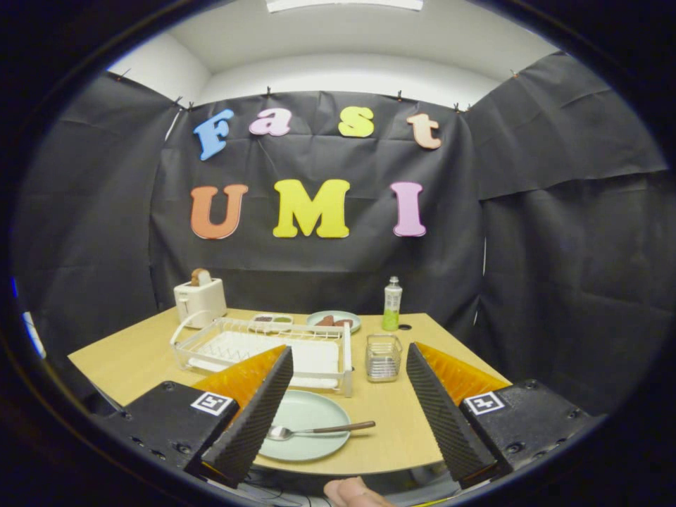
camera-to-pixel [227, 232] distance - 98 cm
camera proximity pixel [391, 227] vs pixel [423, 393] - Pixel [423, 393]
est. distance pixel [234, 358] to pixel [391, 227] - 89 cm
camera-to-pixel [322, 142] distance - 104 cm
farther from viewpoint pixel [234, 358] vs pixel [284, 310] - Pixel [284, 310]
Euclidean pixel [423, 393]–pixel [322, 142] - 121 cm
